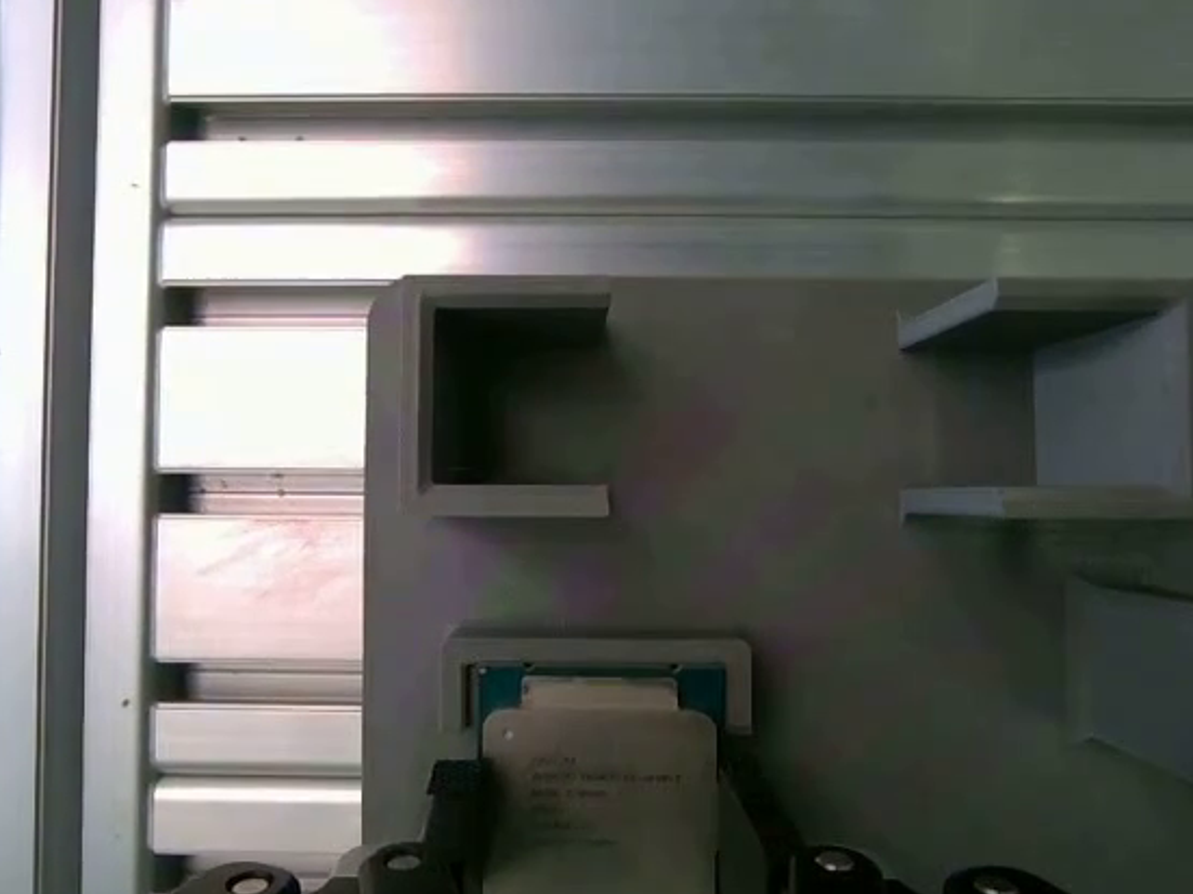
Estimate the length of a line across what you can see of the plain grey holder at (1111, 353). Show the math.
Physical size: about 3.8 cm
Edge pixels: (1053, 282), (1053, 518)
Size in the image = 518 - 282 = 236 px
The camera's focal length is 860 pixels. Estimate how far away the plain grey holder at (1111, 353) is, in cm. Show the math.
Distance = focal length * physical size / size in the image = 860 * 3.8 / 236 = 13.8 cm
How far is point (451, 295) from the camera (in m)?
0.137
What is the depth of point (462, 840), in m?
0.121
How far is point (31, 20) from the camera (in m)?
0.184
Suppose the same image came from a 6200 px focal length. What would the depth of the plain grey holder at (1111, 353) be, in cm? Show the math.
Distance = focal length * physical size / size in the image = 6200 * 3.8 / 236 = 99.8 cm
